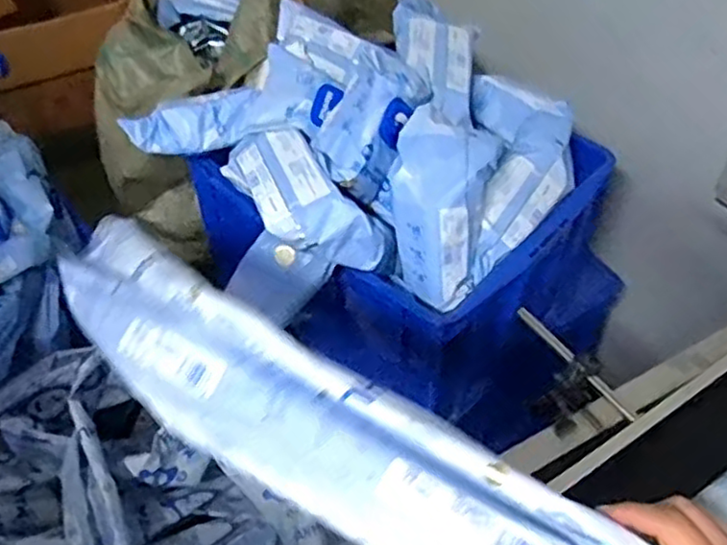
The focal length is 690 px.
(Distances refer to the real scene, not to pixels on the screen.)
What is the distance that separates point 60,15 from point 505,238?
5.686 ft

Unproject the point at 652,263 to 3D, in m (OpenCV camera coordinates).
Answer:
(0.575, -0.018, 1.378)

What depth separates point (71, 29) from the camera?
207.8 centimetres

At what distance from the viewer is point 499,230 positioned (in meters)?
0.975

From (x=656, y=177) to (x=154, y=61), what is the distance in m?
1.091

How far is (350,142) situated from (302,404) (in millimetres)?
538

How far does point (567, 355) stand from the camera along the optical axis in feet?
2.283

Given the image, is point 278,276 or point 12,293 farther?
point 12,293

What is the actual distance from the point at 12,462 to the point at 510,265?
3.173ft

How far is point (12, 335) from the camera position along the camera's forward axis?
132.9cm

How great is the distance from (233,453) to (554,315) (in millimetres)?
996

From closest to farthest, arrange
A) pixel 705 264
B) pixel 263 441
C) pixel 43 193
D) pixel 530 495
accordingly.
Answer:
1. pixel 530 495
2. pixel 263 441
3. pixel 705 264
4. pixel 43 193

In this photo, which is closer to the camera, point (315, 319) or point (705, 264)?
point (315, 319)

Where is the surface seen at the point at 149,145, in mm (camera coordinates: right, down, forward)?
(-327, -194, 1050)

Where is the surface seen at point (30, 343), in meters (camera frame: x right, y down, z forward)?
(-0.678, 0.144, 1.397)

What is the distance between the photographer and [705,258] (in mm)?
1296

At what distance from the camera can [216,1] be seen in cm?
149.9

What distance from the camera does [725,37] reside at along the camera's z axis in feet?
3.648

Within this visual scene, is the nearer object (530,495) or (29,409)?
(530,495)

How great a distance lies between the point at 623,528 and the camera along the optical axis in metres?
0.396

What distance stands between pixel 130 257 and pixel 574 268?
35.98 inches

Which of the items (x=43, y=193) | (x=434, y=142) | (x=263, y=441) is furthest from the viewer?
(x=43, y=193)

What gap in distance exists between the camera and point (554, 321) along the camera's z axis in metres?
1.358
